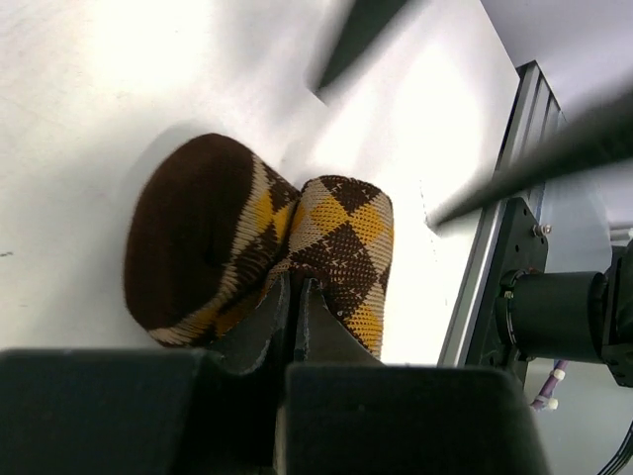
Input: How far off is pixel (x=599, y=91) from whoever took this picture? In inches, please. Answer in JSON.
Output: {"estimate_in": 16.7}
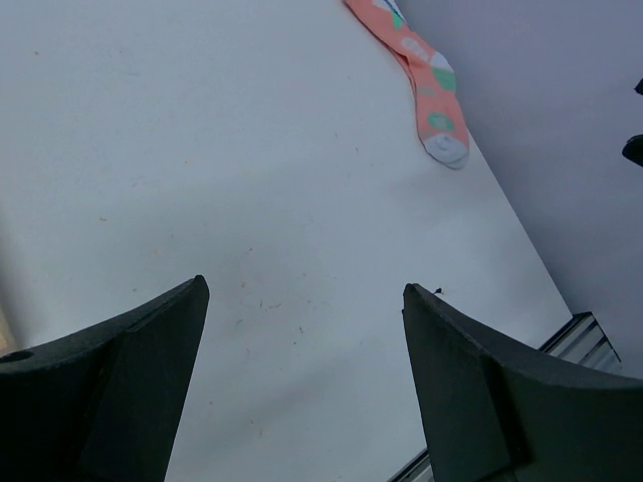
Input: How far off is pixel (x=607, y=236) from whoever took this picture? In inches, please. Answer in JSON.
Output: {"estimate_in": 24.2}
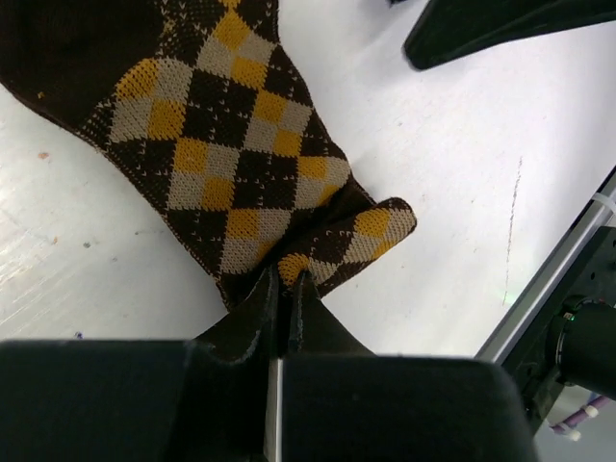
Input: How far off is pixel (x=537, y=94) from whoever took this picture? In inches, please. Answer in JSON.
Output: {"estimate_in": 9.8}
